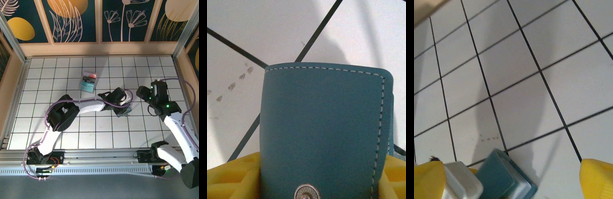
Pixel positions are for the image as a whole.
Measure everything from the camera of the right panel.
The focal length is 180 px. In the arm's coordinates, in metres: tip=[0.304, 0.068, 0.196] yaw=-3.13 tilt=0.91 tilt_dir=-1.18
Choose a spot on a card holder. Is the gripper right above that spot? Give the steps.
Card holder: at (500, 177)
Going straight down, the gripper lands at: (568, 169)
Error right in the image ≈ -0.078 m
Error up in the image ≈ -0.008 m
Image right, in the arm's axes = (cos(yaw), sin(yaw)) = (cos(-3.13), sin(-3.13)) = (-1.000, -0.012)
Image up, in the arm's axes = (-sin(yaw), cos(yaw)) = (0.012, -1.000)
Move = error right × image right + error up × image up = -0.078 × (-1.000, -0.012) + (-0.008) × (0.012, -1.000) = (0.078, 0.009) m
Goal = tip + move = (0.304, 0.068) + (0.078, 0.009) = (0.382, 0.077) m
Length of the move = √(0.078² + 0.009²) = 0.079 m
Lined up (within 0.02 m)? 0.079 ≥ 0.02, so no
